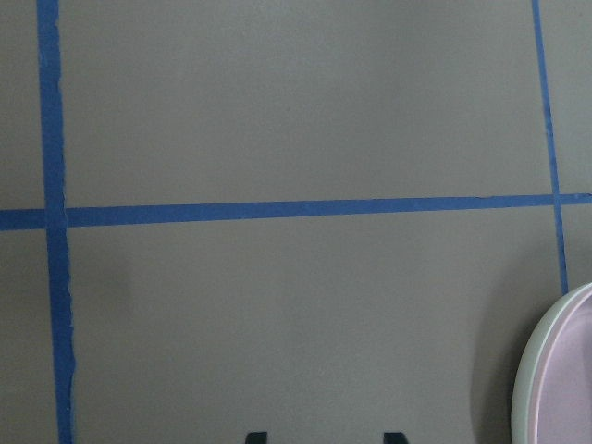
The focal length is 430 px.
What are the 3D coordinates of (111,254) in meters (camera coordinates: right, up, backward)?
(-0.097, -0.016, -0.226)

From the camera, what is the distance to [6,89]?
0.692ft

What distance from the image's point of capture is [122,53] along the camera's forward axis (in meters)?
0.235

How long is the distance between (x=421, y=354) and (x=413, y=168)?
136mm

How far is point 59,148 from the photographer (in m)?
0.219

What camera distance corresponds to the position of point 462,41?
1.154 ft

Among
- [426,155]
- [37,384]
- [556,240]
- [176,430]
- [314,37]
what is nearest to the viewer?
[37,384]

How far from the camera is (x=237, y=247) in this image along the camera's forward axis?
0.841 ft

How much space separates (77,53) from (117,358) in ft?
0.529

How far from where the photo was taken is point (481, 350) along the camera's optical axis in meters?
0.337

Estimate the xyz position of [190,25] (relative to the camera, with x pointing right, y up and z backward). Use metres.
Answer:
(-0.063, 0.117, -0.253)

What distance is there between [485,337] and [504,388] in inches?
1.84

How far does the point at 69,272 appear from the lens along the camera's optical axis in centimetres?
21.7

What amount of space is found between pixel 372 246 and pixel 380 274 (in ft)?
0.067

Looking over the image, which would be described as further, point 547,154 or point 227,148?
point 547,154

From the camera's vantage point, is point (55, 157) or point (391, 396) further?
point (391, 396)

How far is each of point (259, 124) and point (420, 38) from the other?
0.157 meters

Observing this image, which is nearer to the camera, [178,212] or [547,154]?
[178,212]

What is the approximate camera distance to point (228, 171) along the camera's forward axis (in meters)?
0.257

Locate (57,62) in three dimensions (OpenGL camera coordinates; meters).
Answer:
(-0.123, 0.084, -0.221)

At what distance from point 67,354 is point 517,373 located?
0.321m

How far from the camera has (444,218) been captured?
330mm

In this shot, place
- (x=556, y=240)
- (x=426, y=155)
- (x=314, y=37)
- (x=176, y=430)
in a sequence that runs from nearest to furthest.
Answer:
(x=176, y=430) → (x=314, y=37) → (x=426, y=155) → (x=556, y=240)
